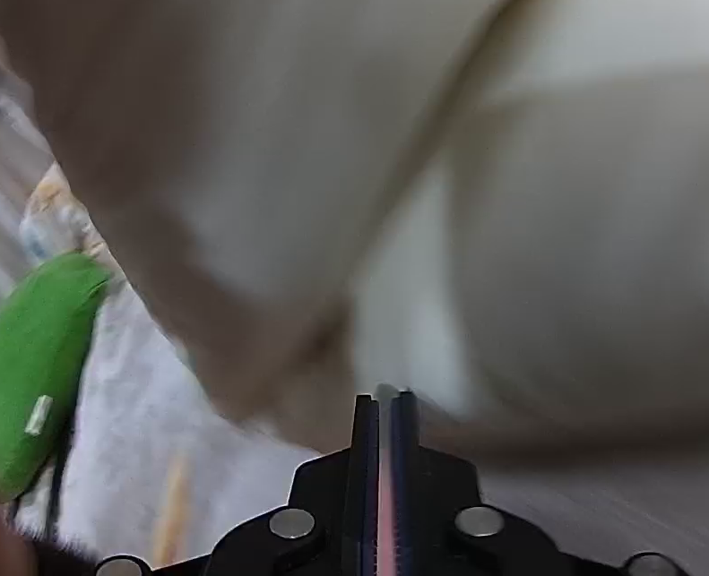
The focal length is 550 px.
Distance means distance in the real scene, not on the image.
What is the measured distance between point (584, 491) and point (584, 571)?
34 mm

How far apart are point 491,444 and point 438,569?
50mm

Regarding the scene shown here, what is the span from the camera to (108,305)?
621mm

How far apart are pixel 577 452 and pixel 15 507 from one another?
2.481ft

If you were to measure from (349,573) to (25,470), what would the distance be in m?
0.679

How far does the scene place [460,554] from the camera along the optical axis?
71 mm

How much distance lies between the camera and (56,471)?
56.4 cm

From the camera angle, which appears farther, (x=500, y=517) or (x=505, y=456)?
(x=505, y=456)

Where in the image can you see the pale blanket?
(133, 418)

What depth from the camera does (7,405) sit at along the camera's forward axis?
593 millimetres

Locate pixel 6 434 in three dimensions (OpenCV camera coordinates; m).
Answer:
(-0.434, 0.181, 0.580)

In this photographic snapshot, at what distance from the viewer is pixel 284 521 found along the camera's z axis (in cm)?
7.6

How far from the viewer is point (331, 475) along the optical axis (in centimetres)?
9.1

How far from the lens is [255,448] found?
21.2 centimetres

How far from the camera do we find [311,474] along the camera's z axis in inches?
3.61

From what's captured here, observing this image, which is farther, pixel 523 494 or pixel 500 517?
pixel 523 494

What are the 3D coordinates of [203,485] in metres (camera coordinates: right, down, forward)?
(-0.068, 0.088, 0.232)
